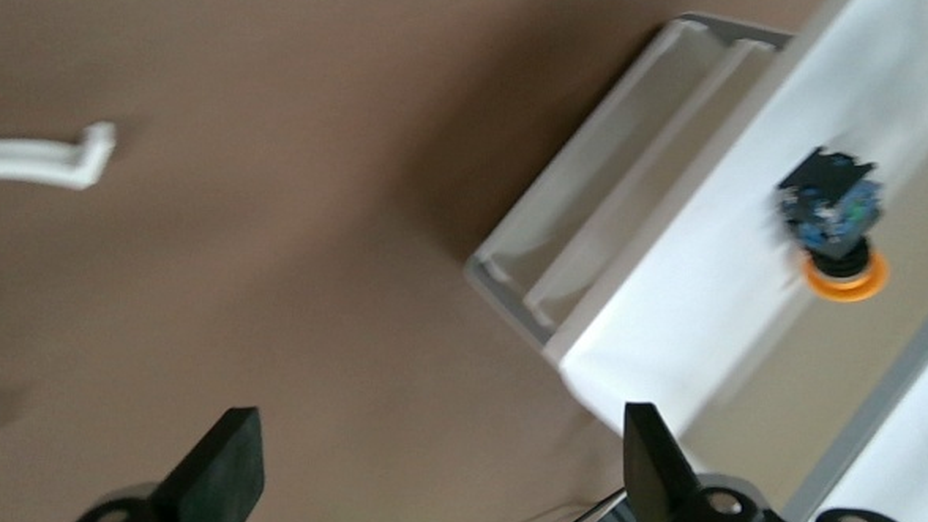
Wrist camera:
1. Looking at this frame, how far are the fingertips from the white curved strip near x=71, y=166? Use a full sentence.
Right now, the white curved strip near x=71, y=166 is 24.1 cm from the gripper tips.
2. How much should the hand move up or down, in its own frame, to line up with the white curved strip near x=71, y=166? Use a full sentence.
For the arm to point straight at the white curved strip near x=71, y=166, its up/down shift in the gripper's own frame is 6.0 cm up.
